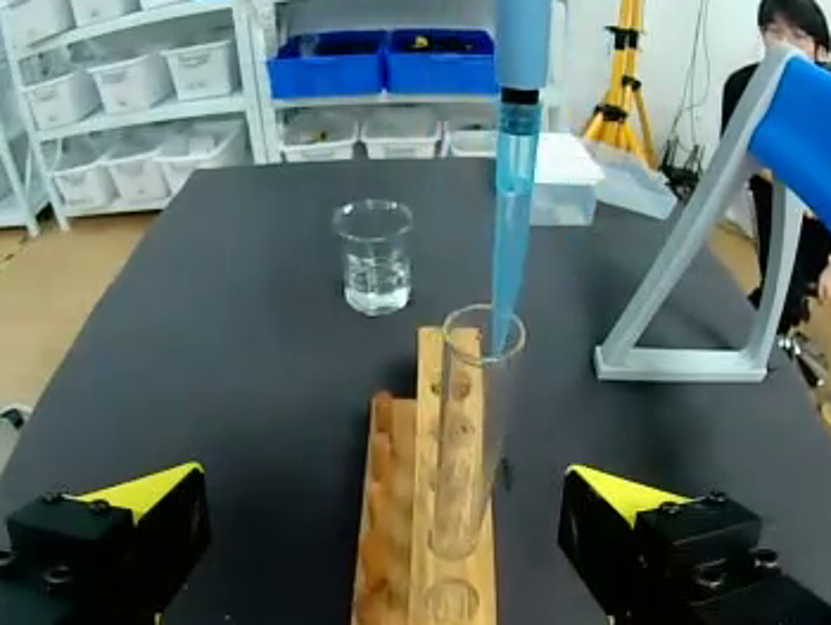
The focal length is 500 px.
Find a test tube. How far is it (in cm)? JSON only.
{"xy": [485, 424], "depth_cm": 13.5}
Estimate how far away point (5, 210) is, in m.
2.169
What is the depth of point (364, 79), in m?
1.677
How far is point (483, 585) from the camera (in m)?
0.177
